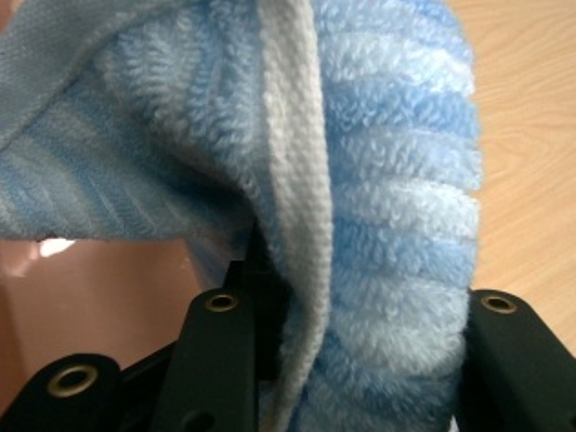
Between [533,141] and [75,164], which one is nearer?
[75,164]

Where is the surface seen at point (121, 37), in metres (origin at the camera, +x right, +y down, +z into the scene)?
(-0.030, -0.032, 0.072)

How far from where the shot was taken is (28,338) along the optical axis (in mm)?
199

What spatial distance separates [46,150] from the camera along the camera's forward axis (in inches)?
3.46

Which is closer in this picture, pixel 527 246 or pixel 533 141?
pixel 527 246

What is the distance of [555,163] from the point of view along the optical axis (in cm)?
35.4

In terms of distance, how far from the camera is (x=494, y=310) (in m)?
0.072

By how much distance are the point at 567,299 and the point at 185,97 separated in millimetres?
340

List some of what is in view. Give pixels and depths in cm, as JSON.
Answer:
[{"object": "towel", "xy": [389, 270], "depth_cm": 6.5}]

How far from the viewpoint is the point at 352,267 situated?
0.223 ft

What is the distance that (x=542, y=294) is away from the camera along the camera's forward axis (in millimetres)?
295

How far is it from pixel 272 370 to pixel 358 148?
0.151 feet

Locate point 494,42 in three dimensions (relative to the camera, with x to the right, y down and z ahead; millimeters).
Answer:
(213, -178, 397)

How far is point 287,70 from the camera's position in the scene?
6.6cm

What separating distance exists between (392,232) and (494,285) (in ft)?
0.870

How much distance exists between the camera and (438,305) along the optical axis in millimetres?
65

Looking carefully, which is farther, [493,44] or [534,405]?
[493,44]

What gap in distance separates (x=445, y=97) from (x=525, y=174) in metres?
0.327
